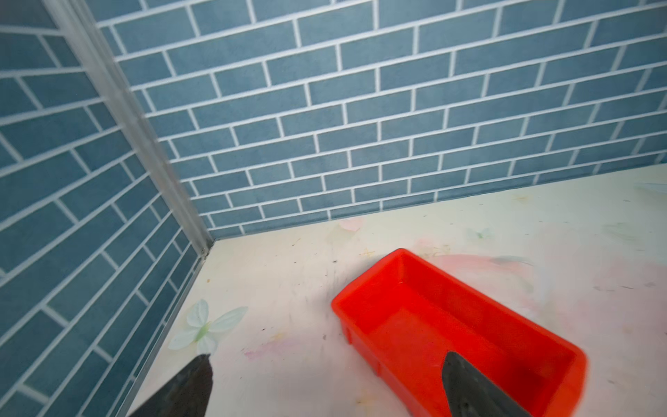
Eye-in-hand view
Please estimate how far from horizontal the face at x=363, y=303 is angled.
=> 87°
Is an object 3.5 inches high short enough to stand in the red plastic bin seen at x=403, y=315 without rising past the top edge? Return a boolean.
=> False
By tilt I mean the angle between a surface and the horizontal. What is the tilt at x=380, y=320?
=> 5°
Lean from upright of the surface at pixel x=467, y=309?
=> 4°
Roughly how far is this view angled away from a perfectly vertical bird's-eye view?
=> 59°
